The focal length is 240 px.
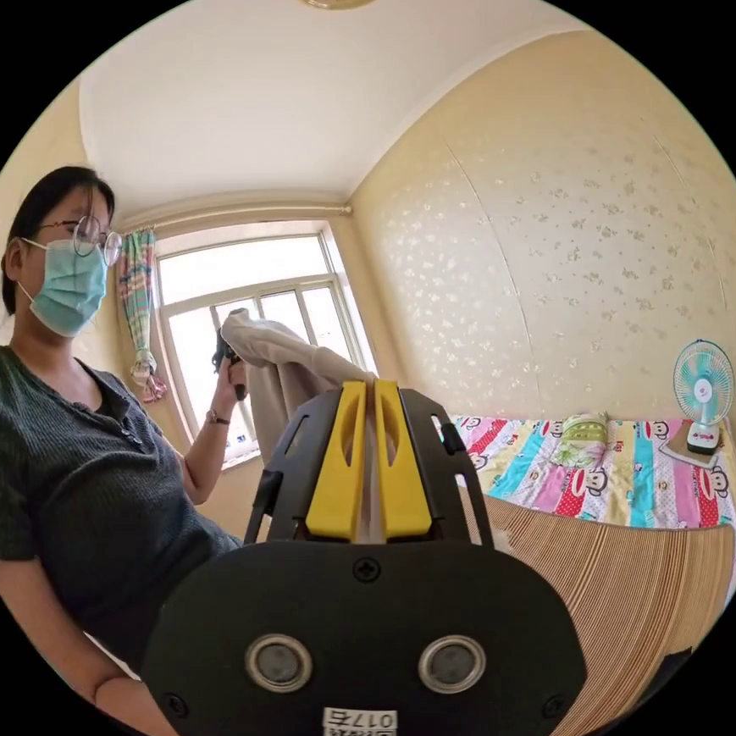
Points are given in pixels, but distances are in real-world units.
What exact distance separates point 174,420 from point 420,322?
88.89 inches

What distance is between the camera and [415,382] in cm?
232.6

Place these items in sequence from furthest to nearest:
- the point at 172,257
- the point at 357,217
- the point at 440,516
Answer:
the point at 357,217, the point at 172,257, the point at 440,516

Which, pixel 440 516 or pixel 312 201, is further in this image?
pixel 312 201

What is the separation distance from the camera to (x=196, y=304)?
1.707 metres

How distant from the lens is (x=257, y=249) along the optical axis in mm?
2065

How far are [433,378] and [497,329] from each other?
0.782 metres

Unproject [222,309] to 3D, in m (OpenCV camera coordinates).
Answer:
(-1.284, -0.537, 1.850)

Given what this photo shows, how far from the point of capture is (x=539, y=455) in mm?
1029

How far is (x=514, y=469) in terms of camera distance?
1.020 m

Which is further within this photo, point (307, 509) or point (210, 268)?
point (210, 268)

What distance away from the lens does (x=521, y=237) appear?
121.2cm

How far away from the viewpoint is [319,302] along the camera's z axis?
226.7 cm

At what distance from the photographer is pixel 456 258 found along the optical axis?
1640mm

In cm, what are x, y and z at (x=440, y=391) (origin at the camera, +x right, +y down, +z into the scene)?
(67.0, 21.1, 211.3)

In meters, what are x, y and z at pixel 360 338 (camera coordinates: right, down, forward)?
(-0.074, -0.292, 2.321)

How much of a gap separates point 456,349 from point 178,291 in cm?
244.5

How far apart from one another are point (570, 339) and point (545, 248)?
1.869ft

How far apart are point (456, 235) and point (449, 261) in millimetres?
206

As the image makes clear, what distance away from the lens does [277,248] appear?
2168 mm

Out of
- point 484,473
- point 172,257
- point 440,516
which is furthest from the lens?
point 172,257

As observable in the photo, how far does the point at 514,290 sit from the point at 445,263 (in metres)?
0.592

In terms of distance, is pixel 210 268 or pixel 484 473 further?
pixel 210 268
